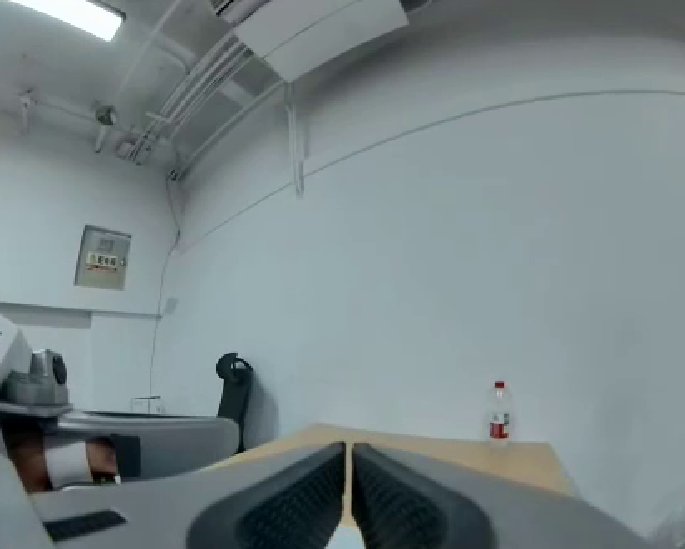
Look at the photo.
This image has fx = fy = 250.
distance camera the surface at (225, 257)
In cm, please. Format: JSON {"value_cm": 175}
How far into the scene is the surface at (562, 308), counting from the camera? In cm, please. Format: JSON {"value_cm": 68}
Estimate the distance between the camera and the surface at (163, 175). In cm, please. Format: JSON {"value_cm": 233}
Tell me how far into the scene the surface at (379, 381) sits, measured from the camera. In cm, please. Format: JSON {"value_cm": 97}
Please report the distance between the lens and the surface at (308, 147). In cm, please. Format: JSON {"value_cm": 155}
